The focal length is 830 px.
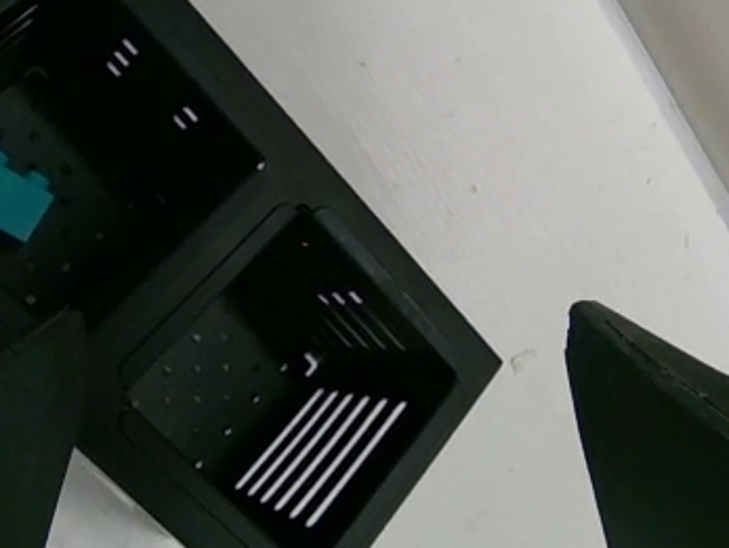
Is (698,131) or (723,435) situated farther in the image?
(698,131)

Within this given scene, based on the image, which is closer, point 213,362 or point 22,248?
point 22,248

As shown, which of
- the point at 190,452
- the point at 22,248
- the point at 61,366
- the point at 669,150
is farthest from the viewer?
the point at 669,150

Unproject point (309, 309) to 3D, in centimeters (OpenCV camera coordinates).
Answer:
(-2.1, 1.3, 31.6)

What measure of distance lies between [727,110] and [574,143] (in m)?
0.13

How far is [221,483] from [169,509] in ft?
0.36

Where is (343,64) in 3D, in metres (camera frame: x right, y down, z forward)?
(-0.010, -0.103, 0.400)

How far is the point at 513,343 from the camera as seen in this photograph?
438 millimetres

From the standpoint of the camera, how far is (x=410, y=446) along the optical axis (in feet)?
0.84

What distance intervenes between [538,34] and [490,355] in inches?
9.96

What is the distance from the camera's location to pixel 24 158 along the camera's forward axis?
12.06 inches

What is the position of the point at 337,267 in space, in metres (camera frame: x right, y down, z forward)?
(-0.009, -0.002, 0.263)

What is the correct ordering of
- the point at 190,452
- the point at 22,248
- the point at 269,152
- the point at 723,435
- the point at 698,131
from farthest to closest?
the point at 698,131 → the point at 190,452 → the point at 22,248 → the point at 269,152 → the point at 723,435

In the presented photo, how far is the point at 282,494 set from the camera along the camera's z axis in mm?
288

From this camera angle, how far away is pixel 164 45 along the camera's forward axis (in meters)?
0.23

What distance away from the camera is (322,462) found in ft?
0.94

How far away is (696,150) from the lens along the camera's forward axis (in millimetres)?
523

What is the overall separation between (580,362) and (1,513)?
91mm

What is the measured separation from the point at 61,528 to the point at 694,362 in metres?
0.29

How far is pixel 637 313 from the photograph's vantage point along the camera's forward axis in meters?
0.48

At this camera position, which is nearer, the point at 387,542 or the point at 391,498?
the point at 391,498

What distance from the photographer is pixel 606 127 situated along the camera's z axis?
47.9 centimetres

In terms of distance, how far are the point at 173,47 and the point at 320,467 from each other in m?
0.15
